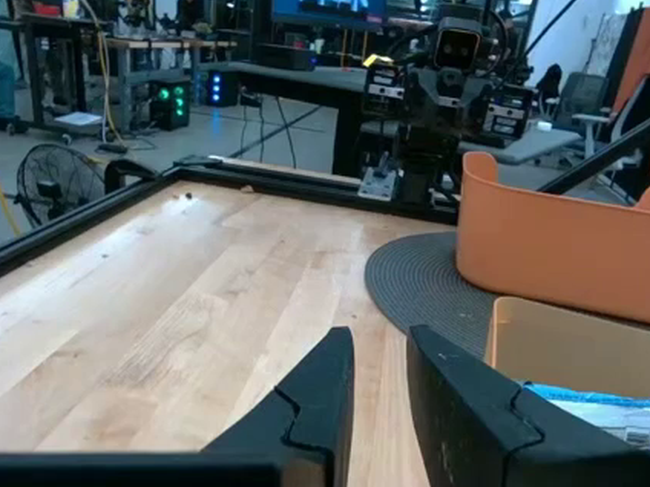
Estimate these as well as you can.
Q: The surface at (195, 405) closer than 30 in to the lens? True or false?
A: True.
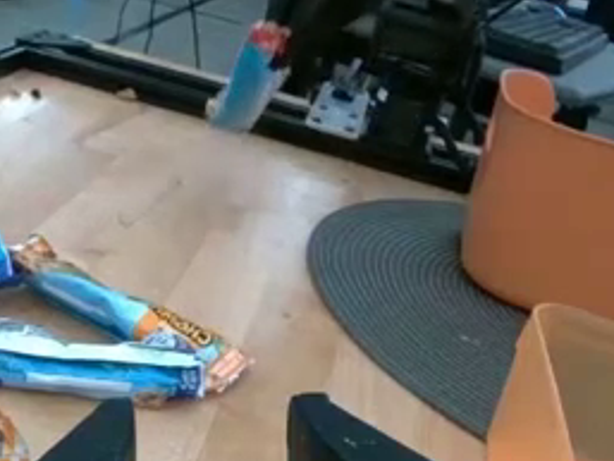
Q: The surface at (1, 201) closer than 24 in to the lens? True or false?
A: True.
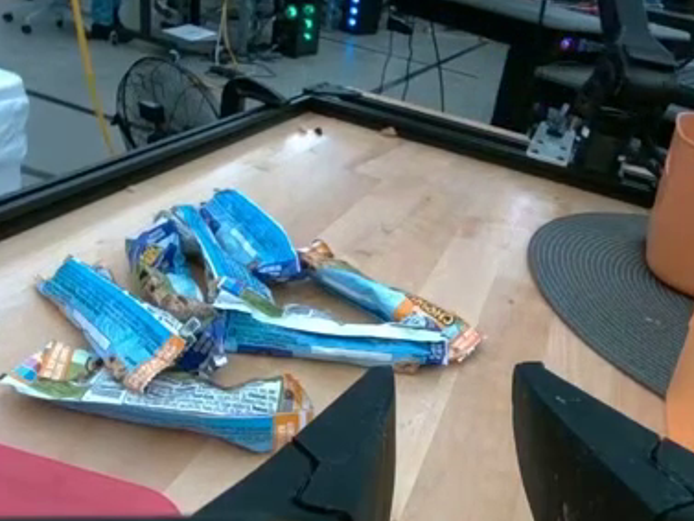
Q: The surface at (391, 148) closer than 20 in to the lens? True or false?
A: False.
